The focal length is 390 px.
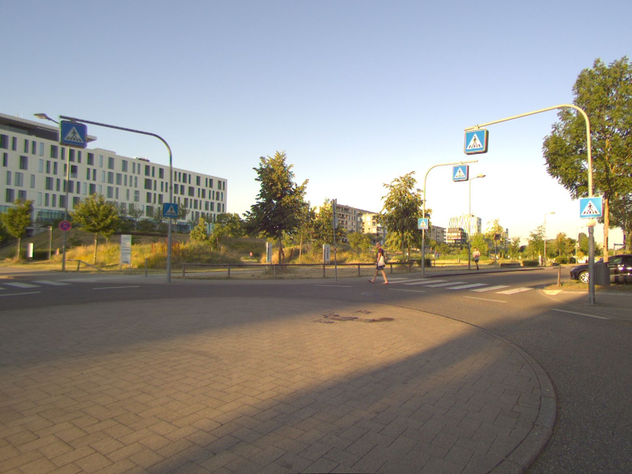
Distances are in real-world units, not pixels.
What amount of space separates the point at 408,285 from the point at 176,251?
21476 millimetres

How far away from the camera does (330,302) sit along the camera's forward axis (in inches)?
381

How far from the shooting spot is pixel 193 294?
1151 centimetres

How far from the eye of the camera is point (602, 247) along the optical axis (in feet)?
53.2

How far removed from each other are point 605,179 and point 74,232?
3013 inches

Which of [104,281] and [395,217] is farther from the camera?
[395,217]

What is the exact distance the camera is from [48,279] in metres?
16.7

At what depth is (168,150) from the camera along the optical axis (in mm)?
17282

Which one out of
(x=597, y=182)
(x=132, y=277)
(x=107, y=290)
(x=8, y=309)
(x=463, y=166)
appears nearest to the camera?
(x=8, y=309)

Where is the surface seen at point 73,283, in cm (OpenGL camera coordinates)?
(-892, -165, -1481)

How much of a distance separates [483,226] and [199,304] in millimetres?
51424

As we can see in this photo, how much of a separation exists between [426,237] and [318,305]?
30.8 metres

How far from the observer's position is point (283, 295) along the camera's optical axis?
444 inches

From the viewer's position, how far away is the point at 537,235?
7397cm

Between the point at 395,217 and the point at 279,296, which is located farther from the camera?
the point at 395,217

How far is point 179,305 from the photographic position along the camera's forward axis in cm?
958

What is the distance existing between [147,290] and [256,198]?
33.3ft

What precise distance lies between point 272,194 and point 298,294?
434 inches

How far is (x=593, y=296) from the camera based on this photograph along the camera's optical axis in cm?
1200

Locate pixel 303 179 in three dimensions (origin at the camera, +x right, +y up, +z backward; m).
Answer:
(-0.65, 3.08, -21.97)

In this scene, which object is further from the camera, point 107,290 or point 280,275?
point 280,275

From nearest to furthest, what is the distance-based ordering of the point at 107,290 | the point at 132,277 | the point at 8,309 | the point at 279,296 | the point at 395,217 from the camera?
the point at 8,309 < the point at 279,296 < the point at 107,290 < the point at 132,277 < the point at 395,217

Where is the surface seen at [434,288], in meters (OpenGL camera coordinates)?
(4.20, -1.78, -13.60)
